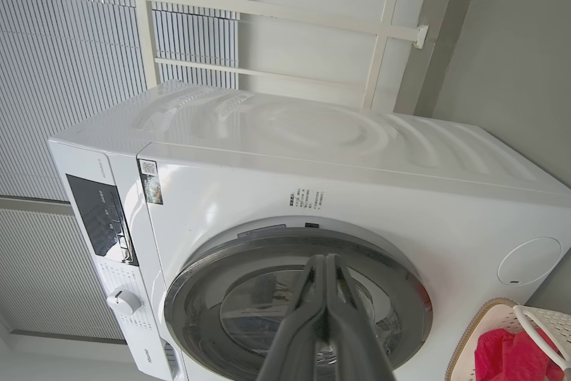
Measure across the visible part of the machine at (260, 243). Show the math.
Real size ~ 80.4 cm
Edges: (76, 217), (542, 283)
Size in pixels = sqrt((542 - 76)**2 + (283 - 217)**2) = 471 px
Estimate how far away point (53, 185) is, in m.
1.392
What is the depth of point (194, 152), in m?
0.429
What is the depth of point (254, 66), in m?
1.166
